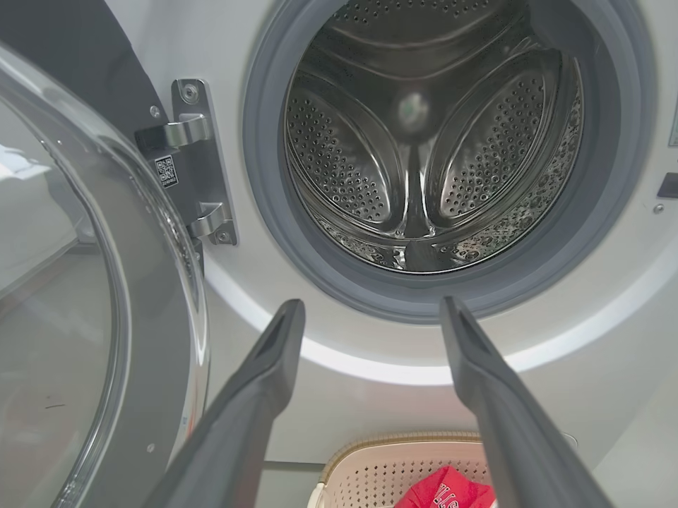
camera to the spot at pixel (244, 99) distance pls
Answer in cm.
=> 24 cm
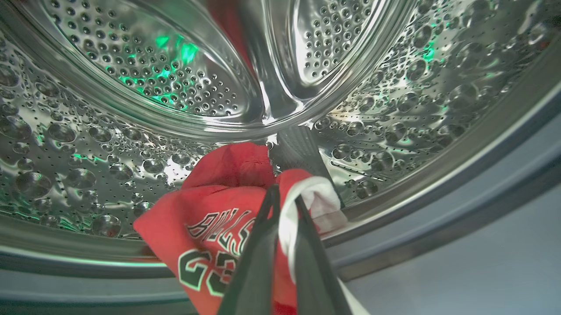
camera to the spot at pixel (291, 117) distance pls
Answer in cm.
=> 32 cm
